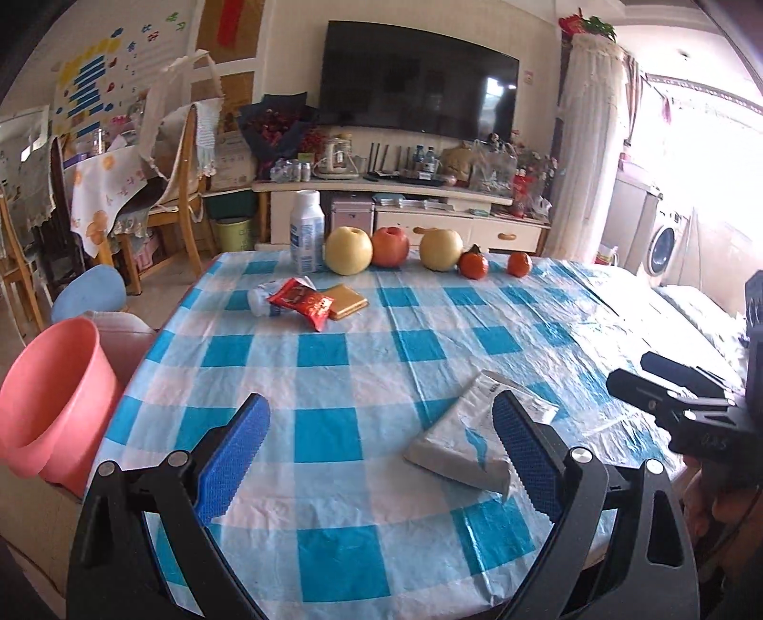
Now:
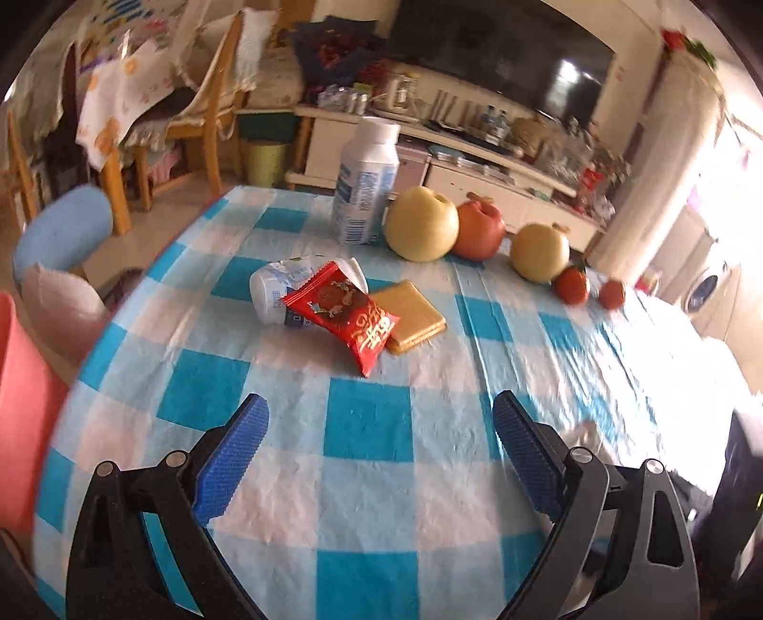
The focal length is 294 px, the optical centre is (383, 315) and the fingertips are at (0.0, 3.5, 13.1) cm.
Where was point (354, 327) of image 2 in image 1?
[307, 304]
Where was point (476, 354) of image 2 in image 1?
[390, 314]
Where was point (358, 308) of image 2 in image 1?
[308, 295]
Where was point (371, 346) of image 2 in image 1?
[319, 313]
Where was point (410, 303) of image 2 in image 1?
[343, 293]
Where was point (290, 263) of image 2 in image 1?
[269, 283]
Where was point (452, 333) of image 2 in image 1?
[372, 306]
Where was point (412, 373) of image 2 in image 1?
[346, 327]
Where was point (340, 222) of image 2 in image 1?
[296, 260]
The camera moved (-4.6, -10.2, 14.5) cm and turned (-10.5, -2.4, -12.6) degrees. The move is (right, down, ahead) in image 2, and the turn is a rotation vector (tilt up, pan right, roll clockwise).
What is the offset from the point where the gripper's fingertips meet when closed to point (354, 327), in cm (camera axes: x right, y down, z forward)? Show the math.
Match in image 1: (307, 304)
Lens distortion: small
Corrected for the turn = (307, 304) rotated by (10.5, 2.4, 12.6) degrees = (328, 234)
Parallax in y = 234 − 327 = -93 px
Pixels from centre = 234 − 315 = -81 px
Depth = (focal length × move down − pixels from centre × move ahead) ÷ parallax = (294 × (-10.2) − (-81) × 14.5) ÷ (-93) = (-2998.8 − (-1174.5)) ÷ (-93) = -1824.3 ÷ (-93) = 19.6 cm
Right of the camera = (x − centre x) × depth ÷ focal length = (354 − 383) × 19.6 ÷ 294 = -1.9 cm
Down from the camera = (y − centre y) × depth ÷ focal length = (327 − 315) × 19.6 ÷ 294 = 0.8 cm
Offset = (right, down, depth) − fingertips = (-1.9, 0.8, 19.6) − (0.0, 3.5, 13.1) = (-1.9, -2.7, 6.5) cm
Between the fingers? no
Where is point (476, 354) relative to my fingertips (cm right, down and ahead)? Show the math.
Match in image 1: (390, 314)
Lens distortion: small
Corrected for the turn = (390, 314) rotated by (10.5, 2.4, 12.6) degrees = (409, 263)
Parallax in y = 263 − 354 = -91 px
Pixels from centre = 263 − 315 = -52 px
Depth = (focal length × move down − pixels from centre × move ahead) ÷ parallax = (294 × (-10.2) − (-52) × 14.5) ÷ (-91) = (-2998.8 − (-754)) ÷ (-91) = -2244.8 ÷ (-91) = 24.7 cm
Right of the camera ≈ 8.1 cm
Down from the camera ≈ 3.4 cm
Offset = (right, down, depth) − fingertips = (8.1, 3.4, 24.7) − (0.0, 3.5, 13.1) = (8.1, -0.1, 11.6) cm
Between the fingers? no
